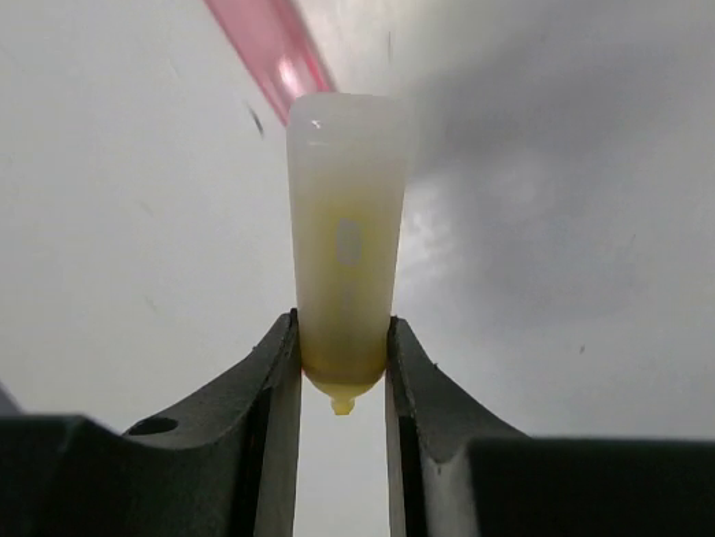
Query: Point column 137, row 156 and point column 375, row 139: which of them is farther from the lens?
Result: point column 137, row 156
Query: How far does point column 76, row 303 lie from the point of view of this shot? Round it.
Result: 28 cm
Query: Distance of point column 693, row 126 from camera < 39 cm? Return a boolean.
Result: true
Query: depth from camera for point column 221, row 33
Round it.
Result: 21 cm
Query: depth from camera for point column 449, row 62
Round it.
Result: 20 cm
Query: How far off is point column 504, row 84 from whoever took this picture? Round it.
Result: 20 cm
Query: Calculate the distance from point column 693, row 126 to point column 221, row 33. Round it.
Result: 19 cm
